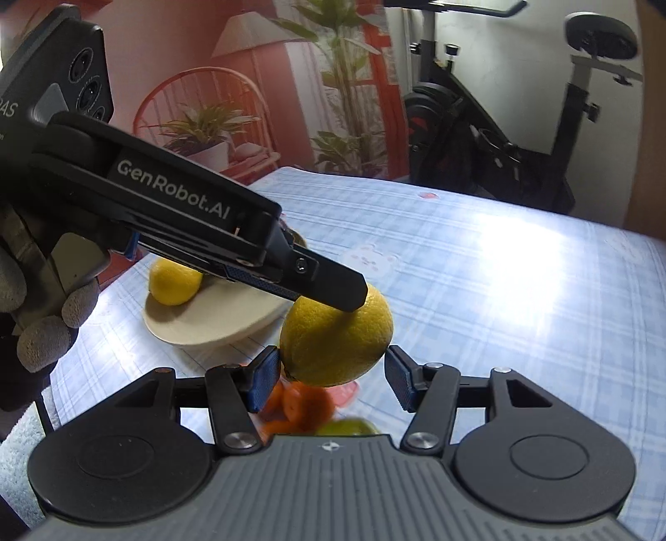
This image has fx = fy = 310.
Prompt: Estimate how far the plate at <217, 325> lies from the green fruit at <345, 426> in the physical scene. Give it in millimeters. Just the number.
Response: 184

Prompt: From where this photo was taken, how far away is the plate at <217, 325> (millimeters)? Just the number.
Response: 290

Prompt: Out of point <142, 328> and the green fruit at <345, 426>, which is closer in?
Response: green fruit at <345, 426>

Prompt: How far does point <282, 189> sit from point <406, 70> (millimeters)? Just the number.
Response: 959

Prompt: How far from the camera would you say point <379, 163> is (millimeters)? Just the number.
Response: 1091

